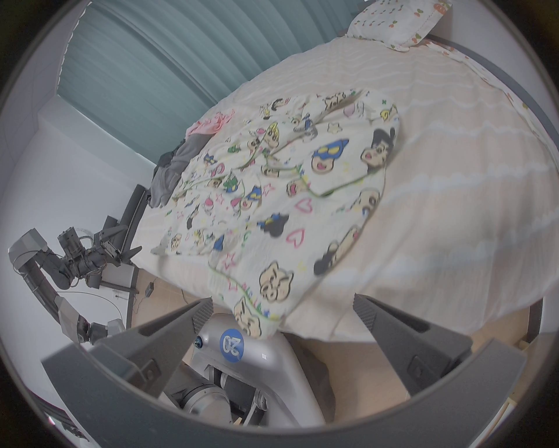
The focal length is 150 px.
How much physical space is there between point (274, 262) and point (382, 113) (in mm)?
247

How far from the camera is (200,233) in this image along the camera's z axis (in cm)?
27.5

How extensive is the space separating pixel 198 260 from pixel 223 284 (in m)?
0.090

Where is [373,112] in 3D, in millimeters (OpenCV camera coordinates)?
(137, -163, 168)

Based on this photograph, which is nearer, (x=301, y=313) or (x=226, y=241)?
(x=301, y=313)

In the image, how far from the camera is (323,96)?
216 mm

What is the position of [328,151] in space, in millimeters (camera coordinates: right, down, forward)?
(59, -87, 168)

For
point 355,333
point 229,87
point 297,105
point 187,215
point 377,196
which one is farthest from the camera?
point 229,87

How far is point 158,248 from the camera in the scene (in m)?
0.371

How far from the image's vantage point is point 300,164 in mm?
200

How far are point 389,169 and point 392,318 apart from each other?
0.149 m

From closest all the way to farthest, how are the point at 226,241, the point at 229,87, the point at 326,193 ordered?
the point at 326,193, the point at 226,241, the point at 229,87

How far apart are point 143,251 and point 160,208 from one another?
0.217 metres

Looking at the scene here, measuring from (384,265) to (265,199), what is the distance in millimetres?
168

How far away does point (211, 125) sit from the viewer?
0.562m

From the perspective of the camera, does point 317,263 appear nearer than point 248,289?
Yes

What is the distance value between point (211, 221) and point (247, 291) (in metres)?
0.157

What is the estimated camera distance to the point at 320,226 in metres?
0.153

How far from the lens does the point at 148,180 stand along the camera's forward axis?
6.339 feet

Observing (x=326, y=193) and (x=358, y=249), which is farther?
(x=326, y=193)

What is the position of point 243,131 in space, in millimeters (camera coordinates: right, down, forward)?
(-91, -232, 338)

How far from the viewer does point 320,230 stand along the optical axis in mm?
151

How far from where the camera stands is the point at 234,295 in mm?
187
